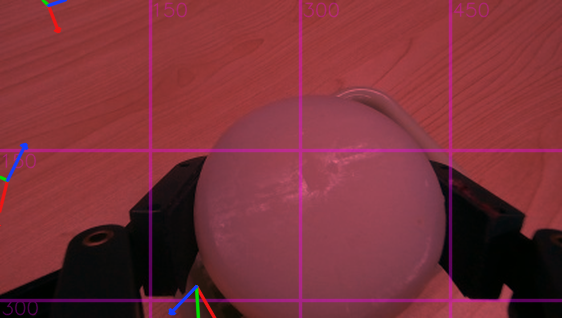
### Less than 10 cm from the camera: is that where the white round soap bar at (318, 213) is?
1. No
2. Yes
2

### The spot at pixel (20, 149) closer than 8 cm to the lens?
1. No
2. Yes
1

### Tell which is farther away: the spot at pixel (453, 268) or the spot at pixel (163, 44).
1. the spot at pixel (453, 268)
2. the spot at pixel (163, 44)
2

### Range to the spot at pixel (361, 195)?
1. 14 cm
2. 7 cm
2

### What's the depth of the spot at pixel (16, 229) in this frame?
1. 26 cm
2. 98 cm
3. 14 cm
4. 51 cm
3

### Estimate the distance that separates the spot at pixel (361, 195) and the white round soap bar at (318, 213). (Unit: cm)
1 cm

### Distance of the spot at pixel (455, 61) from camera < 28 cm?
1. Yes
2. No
1

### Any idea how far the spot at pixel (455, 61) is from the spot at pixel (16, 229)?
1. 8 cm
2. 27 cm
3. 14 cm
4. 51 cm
2

